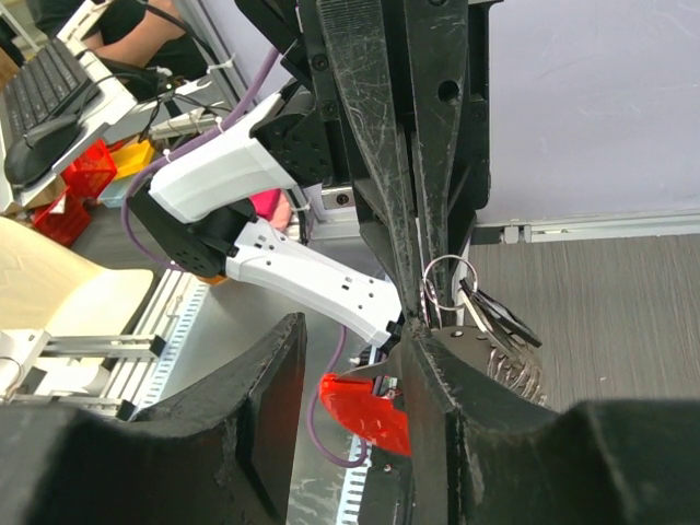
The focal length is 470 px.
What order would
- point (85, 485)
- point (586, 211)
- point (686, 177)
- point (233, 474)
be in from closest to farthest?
1. point (85, 485)
2. point (233, 474)
3. point (686, 177)
4. point (586, 211)

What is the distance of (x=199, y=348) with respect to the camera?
2.584 ft

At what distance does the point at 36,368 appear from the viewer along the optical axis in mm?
887

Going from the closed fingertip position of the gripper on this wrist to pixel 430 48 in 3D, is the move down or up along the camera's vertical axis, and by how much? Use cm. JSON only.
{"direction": "up", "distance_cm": 9.3}

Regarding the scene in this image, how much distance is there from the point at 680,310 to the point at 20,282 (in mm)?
1768

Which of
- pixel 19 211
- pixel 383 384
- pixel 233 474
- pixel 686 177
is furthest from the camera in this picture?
pixel 19 211

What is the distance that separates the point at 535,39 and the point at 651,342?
390mm

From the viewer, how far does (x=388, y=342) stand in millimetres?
515

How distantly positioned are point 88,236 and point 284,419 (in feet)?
9.703

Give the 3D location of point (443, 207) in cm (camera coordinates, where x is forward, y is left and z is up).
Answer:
(15.8, -3.2, 1.8)

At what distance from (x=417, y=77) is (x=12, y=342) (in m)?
0.957

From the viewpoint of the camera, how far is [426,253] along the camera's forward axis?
0.512ft

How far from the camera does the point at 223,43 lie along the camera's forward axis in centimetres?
64.9

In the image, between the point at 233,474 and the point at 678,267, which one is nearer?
the point at 233,474

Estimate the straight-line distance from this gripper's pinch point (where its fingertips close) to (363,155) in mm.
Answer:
60

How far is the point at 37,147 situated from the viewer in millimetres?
533

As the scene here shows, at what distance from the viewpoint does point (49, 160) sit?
1.757 ft

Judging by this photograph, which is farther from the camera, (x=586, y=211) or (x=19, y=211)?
(x=19, y=211)

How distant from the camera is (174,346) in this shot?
31.73 inches

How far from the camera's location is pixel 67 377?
0.841 m

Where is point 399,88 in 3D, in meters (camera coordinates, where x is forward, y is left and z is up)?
(0.168, -0.018, 0.062)

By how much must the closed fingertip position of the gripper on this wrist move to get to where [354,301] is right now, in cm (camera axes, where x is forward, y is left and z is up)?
(35.6, -0.5, -2.2)

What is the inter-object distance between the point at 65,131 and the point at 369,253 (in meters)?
0.461

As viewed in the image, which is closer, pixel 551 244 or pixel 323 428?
pixel 323 428

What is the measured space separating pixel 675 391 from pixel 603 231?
26.2 cm

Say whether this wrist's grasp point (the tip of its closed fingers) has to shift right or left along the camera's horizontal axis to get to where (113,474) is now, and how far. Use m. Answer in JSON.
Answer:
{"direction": "left", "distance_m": 0.021}

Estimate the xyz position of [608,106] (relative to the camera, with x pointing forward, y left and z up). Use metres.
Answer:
(0.606, -0.338, 0.203)
